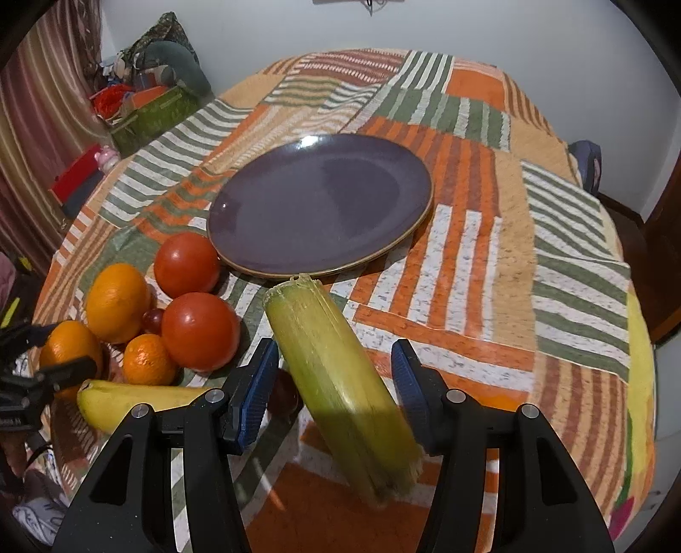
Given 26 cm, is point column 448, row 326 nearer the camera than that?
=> Yes
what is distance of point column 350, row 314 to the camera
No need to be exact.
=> 14 cm
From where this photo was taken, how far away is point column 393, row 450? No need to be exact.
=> 8 cm
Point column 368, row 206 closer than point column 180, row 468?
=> No
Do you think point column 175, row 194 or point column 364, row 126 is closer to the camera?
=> Point column 175, row 194
